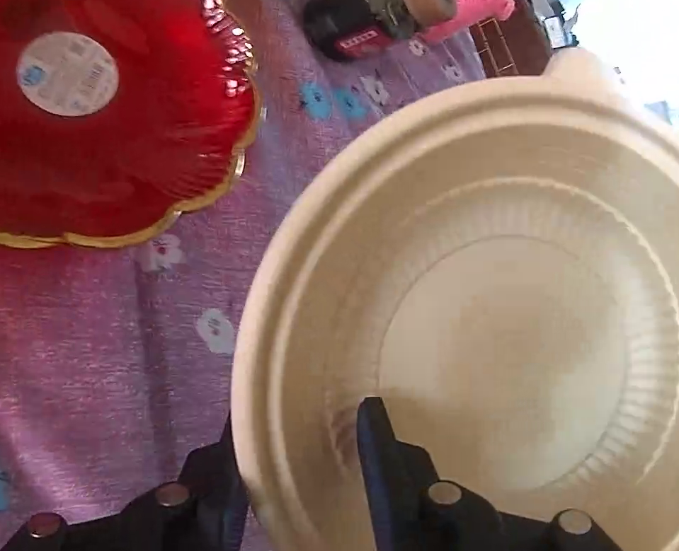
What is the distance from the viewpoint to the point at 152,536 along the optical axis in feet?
0.197

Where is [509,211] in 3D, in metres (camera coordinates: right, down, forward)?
(0.046, -0.018, 0.111)

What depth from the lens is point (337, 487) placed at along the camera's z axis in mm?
106

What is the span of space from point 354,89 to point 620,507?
0.937 ft

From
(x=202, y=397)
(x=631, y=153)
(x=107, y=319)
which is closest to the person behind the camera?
(x=631, y=153)

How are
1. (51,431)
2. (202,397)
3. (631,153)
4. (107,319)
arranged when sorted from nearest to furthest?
(631,153), (51,431), (107,319), (202,397)

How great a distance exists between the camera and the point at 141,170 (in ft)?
0.490

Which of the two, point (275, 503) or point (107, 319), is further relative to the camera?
point (107, 319)

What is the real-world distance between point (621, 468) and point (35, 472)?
0.187m

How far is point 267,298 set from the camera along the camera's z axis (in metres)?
0.090

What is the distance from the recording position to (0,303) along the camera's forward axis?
0.345 ft

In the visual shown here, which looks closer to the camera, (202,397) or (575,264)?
(575,264)

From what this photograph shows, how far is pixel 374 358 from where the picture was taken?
0.120 meters

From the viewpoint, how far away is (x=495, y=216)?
0.112 m

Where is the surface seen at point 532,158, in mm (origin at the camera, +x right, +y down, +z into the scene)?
(48, -29, 98)

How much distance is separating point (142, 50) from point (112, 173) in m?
0.068

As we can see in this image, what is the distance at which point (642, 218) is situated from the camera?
100 mm

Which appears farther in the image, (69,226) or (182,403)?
(182,403)

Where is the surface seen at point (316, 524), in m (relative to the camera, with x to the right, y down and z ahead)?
(-0.005, 0.061, 0.094)

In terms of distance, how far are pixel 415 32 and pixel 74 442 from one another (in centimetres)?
29.6

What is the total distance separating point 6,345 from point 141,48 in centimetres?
14.0

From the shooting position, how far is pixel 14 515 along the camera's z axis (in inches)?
3.52

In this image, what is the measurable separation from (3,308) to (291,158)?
157 millimetres
